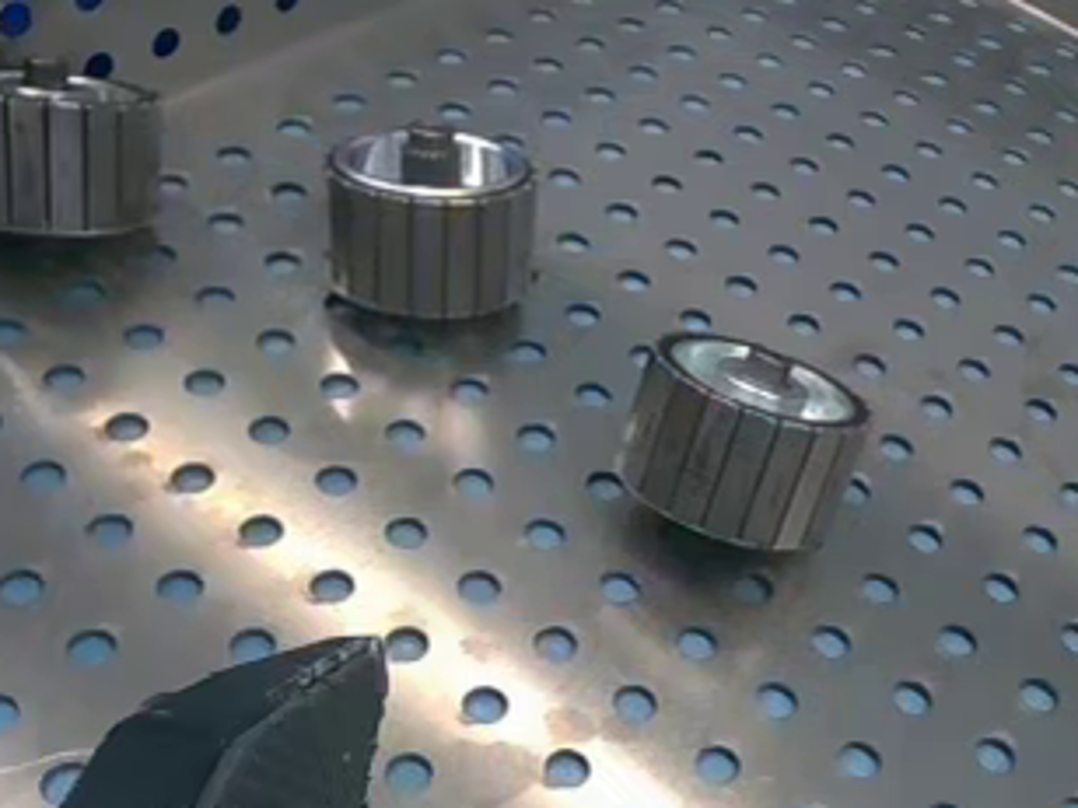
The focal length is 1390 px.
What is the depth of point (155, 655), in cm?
20.7
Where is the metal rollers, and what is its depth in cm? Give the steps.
Location: (743, 442)
Opposite edges: (636, 402), (844, 485)
Apparent size = sqrt((844 - 636)^2 + (485 - 402)^2) = 224 px
Actual size ≈ 3.7 cm
Distance from the camera = focal length * actual size / apparent size = 1390 * 3.7 / 224 = 23.0 cm
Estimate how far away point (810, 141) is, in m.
0.346
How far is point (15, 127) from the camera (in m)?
0.229
